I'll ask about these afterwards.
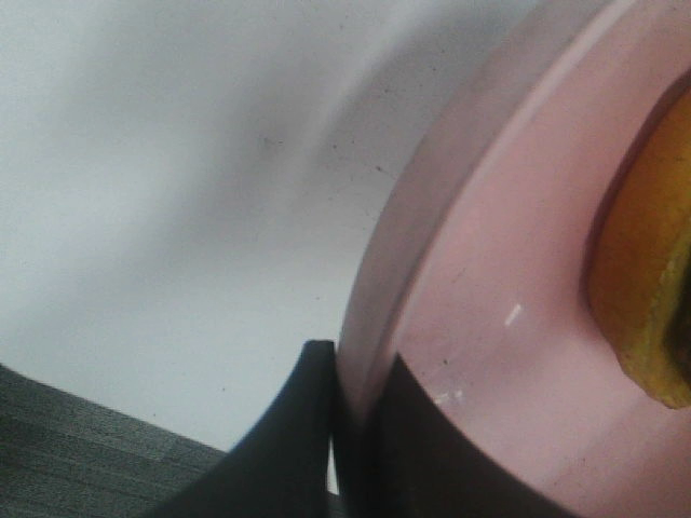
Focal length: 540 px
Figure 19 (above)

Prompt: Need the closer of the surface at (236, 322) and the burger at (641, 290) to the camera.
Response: burger at (641, 290)

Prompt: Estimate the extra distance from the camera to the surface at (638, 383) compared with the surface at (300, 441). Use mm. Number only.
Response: 59

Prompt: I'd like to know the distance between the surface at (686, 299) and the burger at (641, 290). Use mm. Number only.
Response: 11

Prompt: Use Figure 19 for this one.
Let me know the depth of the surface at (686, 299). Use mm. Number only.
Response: 125

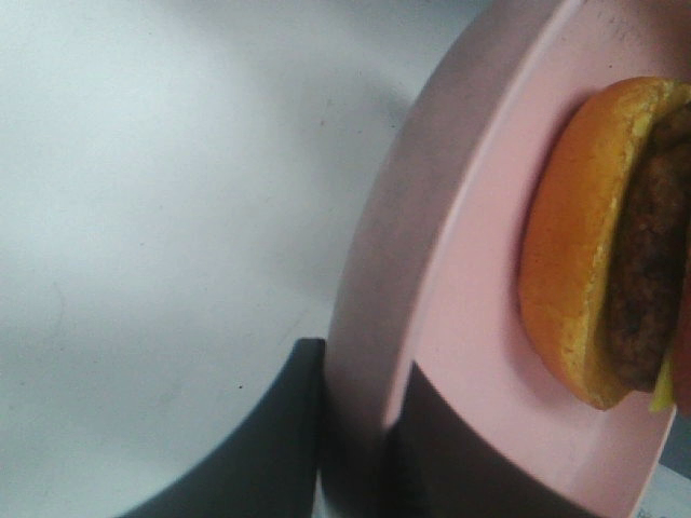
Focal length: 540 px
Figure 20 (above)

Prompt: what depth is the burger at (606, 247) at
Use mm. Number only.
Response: 135

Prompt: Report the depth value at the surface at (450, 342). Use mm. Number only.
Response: 137

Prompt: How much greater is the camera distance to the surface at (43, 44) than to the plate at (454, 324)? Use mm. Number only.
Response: 44

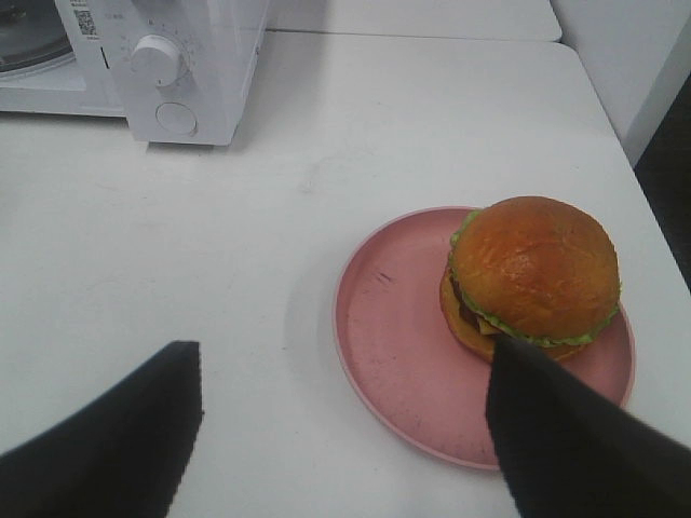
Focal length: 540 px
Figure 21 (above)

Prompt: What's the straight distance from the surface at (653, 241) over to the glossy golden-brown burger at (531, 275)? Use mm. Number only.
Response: 224

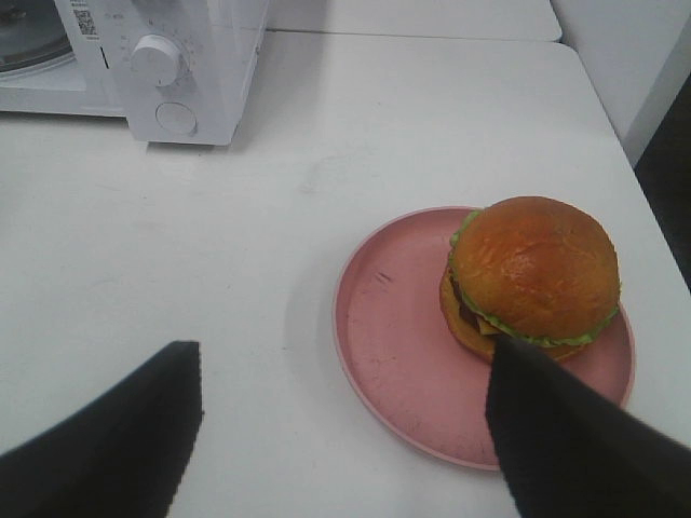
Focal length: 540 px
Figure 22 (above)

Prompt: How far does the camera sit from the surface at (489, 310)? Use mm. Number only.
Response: 336

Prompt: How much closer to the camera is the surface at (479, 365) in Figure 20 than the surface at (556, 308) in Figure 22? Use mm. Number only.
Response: 172

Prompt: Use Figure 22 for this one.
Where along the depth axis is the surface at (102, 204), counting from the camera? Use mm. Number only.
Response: 488

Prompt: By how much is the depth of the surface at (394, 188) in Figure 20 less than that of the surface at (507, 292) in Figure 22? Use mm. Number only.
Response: 237

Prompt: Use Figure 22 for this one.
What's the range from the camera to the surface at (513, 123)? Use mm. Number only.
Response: 579

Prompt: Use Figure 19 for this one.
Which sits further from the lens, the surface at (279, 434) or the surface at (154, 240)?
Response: surface at (154, 240)

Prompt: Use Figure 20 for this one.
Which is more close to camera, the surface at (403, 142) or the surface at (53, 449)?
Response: surface at (403, 142)

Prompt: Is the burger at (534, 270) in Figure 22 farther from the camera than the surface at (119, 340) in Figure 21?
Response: no

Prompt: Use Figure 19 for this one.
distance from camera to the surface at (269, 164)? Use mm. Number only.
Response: 204

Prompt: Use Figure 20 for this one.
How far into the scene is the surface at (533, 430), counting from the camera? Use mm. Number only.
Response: 168

